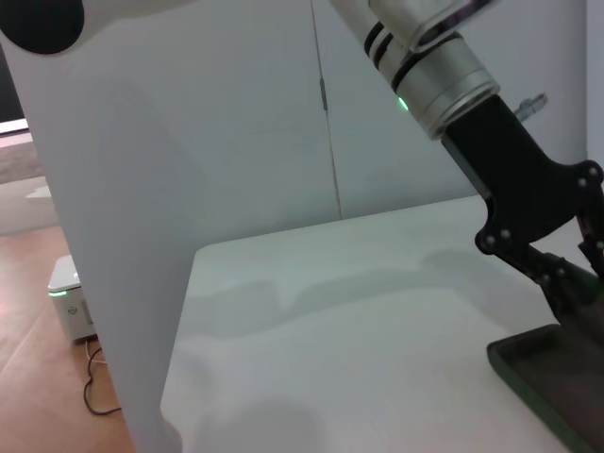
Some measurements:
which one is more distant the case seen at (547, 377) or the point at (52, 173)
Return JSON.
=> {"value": "point at (52, 173)"}
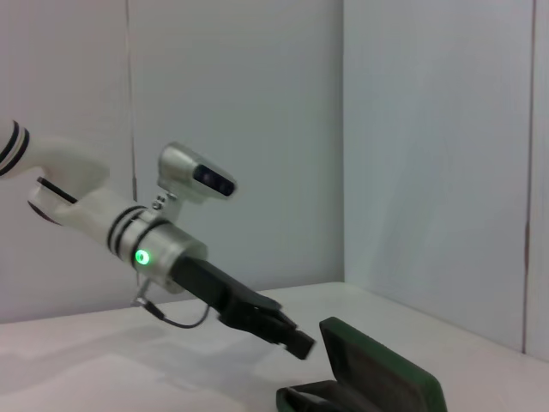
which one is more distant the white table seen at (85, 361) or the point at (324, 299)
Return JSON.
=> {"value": "point at (324, 299)"}
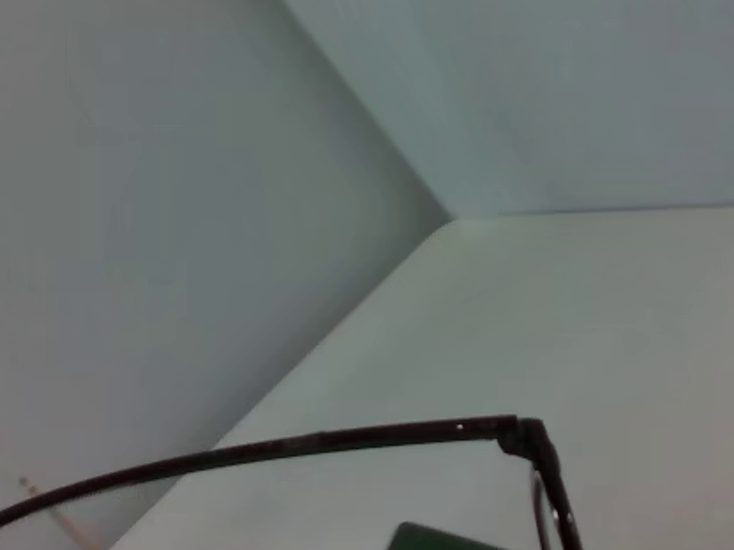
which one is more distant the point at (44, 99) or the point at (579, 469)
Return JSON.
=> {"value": "point at (44, 99)"}
